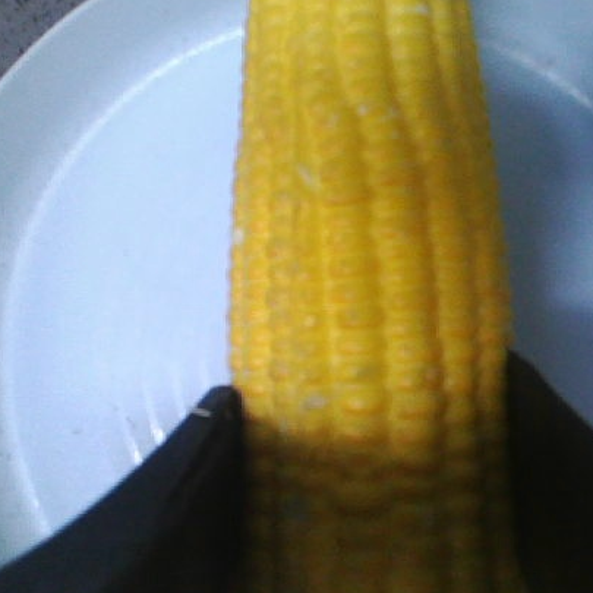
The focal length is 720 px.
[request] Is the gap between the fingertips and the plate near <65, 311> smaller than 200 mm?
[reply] Yes
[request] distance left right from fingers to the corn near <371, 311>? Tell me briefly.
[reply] For the corn near <371, 311>: 2 mm to the left.
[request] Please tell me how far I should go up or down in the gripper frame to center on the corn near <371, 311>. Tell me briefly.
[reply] Target offset 25 mm up.
